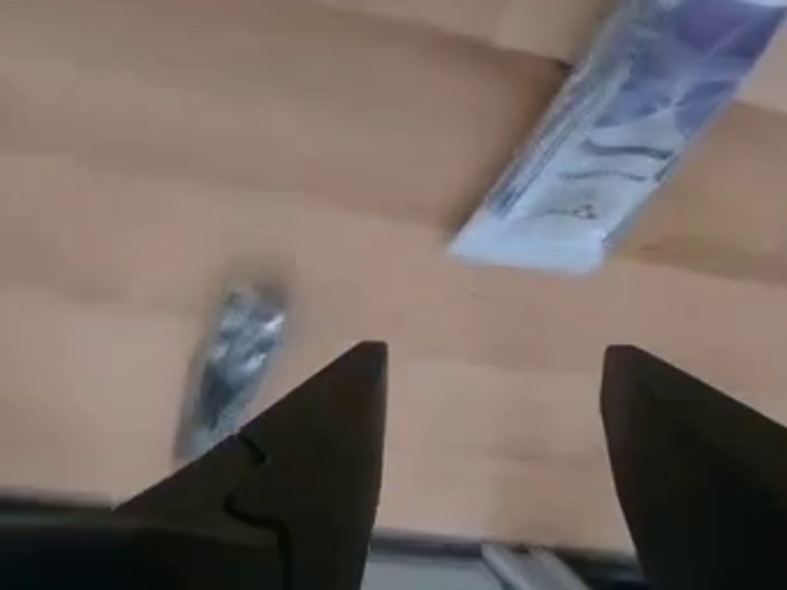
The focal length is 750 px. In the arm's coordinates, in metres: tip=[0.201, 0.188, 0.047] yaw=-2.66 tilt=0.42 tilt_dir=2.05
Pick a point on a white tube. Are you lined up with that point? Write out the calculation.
White tube: pixel (642, 79)
Spot straight below the gripper: (492, 128)
Gap right in the picture ≈ 0.025 m
Gap up in the picture ≈ 0.017 m
Picture right, in the arm's axes = (cos(yaw), sin(yaw)) = (cos(-2.66), sin(-2.66)) = (-0.886, -0.463)
Picture up, in the arm's axes = (-sin(yaw), cos(yaw)) = (0.463, -0.886)
Move = gap right × picture right + gap up × picture up = 0.025 × (-0.886, -0.463) + 0.017 × (0.463, -0.886) = (-0.014, -0.027) m
Goal = tip + move = (0.201, 0.188) + (-0.014, -0.027) = (0.187, 0.161) m
Distance to move = √((-0.014)² + (-0.027)²) = 0.030 m
Lined up (within 0.02 m)? 0.030 ≥ 0.02, so no
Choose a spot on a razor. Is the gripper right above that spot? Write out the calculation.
Razor: pixel (232, 352)
Spot straight below the gripper: (492, 128)
Gap right in the picture ≈ -0.062 m
Gap up in the picture ≈ -0.062 m
Picture right, in the arm's axes = (cos(yaw), sin(yaw)) = (cos(-2.66), sin(-2.66)) = (-0.886, -0.463)
Picture up, in the arm's axes = (-sin(yaw), cos(yaw)) = (0.463, -0.886)
Move = gap right × picture right + gap up × picture up = -0.062 × (-0.886, -0.463) + (-0.062) × (0.463, -0.886) = (0.026, 0.084) m
Goal = tip + move = (0.201, 0.188) + (0.026, 0.084) = (0.227, 0.272) m
Distance to move = √(0.026² + 0.084²) = 0.088 m
Lined up (within 0.02 m)? 0.088 ≥ 0.02, so no
